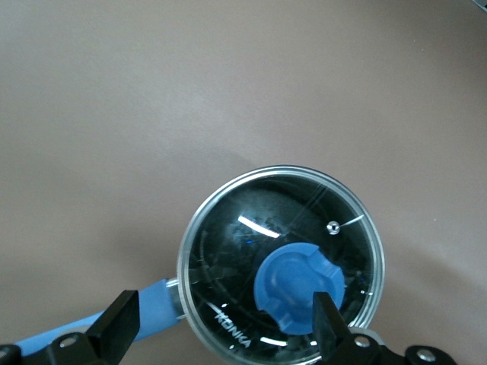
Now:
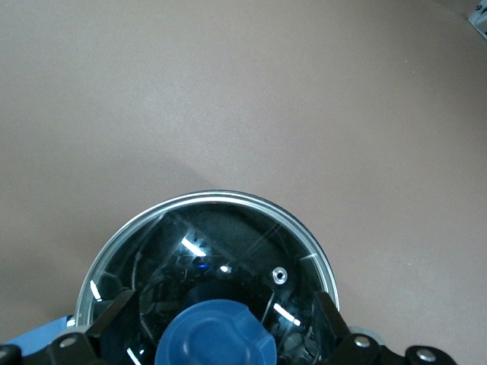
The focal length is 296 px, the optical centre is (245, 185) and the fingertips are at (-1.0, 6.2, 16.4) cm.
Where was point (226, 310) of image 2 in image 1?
[300, 251]
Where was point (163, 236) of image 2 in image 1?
[231, 212]
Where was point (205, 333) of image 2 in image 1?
[287, 270]
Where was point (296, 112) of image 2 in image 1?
[322, 97]
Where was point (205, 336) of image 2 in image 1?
[287, 272]
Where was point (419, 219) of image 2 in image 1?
[440, 179]
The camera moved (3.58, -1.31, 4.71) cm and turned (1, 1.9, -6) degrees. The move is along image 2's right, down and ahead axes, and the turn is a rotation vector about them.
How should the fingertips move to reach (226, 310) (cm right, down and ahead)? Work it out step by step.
In image 1: (300, 251)
Lens distortion: small
Without the rotation = (300, 251) rotated by (-1, -1.9, 6) degrees = (283, 261)
Shift in x = 283 - 226 = 57 px
Pixels from centre = 283 - 245 = 38 px
Depth = (focal length * move right - pixels from centre * move ahead) / shift = (296 * 3.58 - 38 * 4.71) / 57 = (1059.68 - 178.98) / 57 = 880.7 / 57 = 15.5 cm
Right of the camera = (x - centre x) * depth / focal length = (226 - 245) * 15.5 / 296 = -1.0 cm
Down from the camera = (y - centre y) * depth / focal length = (310 - 185) * 15.5 / 296 = 6.5 cm
Offset = (right, down, depth) - fingertips = (-1.0, 6.5, 15.5) - (-1.0, 6.2, 16.4) = (0.0, 0.3, -0.9) cm
Between the fingers? yes
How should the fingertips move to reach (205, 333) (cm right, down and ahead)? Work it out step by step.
In image 1: (287, 270)
Lens distortion: small
Without the rotation = (287, 270) rotated by (-1, -1.9, 6) degrees = (268, 279)
Shift in x = 268 - 205 = 63 px
Pixels from centre = 268 - 245 = 23 px
Depth = (focal length * move right - pixels from centre * move ahead) / shift = (296 * 3.58 - 23 * 4.71) / 63 = (1059.68 - 108.33) / 63 = 951.35 / 63 = 15.1 cm
Right of the camera = (x - centre x) * depth / focal length = (205 - 245) * 15.1 / 296 = -2.0 cm
Down from the camera = (y - centre y) * depth / focal length = (333 - 185) * 15.1 / 296 = 7.5 cm
Offset = (right, down, depth) - fingertips = (-2.0, 7.5, 15.1) - (-1.0, 6.2, 16.4) = (-1.0, 1.3, -1.3) cm
Between the fingers? maybe
